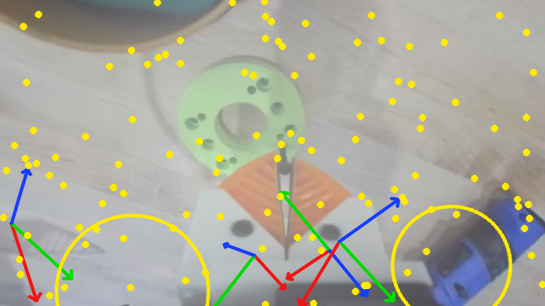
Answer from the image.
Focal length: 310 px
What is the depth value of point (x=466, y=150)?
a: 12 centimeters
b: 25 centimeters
b

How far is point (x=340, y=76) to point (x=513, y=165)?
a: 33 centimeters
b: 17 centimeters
b

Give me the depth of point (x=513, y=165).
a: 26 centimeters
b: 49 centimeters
a

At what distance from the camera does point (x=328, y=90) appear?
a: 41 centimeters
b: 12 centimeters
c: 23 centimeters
c

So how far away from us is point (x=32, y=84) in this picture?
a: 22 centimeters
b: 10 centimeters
a

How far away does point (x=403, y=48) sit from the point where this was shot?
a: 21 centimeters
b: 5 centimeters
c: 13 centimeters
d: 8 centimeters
a

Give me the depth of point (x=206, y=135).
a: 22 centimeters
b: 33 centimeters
a

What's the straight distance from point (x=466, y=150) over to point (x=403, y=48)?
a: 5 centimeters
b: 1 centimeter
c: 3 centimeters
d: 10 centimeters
d

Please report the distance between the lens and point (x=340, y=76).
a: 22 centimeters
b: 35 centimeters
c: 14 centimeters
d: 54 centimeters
a

